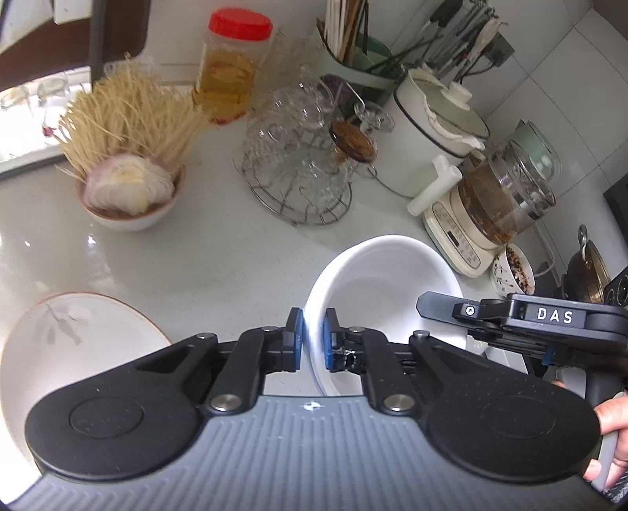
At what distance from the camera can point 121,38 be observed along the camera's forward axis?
0.23 m

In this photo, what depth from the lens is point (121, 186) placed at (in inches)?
7.92

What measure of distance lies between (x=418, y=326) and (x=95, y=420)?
20.1 centimetres

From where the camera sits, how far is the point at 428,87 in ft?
1.31

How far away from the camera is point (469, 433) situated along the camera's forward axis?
4.4cm

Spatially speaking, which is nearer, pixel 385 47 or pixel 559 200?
pixel 385 47

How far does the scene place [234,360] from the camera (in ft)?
0.26

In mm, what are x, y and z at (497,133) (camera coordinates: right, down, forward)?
(686, -423, 889)

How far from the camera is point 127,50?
0.833ft

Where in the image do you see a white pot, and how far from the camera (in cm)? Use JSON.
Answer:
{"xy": [436, 134], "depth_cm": 39.6}

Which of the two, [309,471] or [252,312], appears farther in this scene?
[252,312]

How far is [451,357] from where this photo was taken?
0.08 m

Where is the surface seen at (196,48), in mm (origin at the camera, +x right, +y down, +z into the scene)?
(-188, -316, 365)

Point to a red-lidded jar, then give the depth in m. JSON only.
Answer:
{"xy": [232, 67], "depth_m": 0.348}

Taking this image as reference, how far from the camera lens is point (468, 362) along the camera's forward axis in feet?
0.25

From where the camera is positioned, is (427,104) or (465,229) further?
(465,229)

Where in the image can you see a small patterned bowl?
[512,275]

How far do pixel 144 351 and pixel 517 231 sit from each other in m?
0.59

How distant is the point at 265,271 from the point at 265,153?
0.432 feet

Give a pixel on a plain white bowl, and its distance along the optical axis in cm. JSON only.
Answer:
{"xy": [377, 283], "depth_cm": 20.5}

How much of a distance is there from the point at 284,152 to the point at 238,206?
0.09 metres
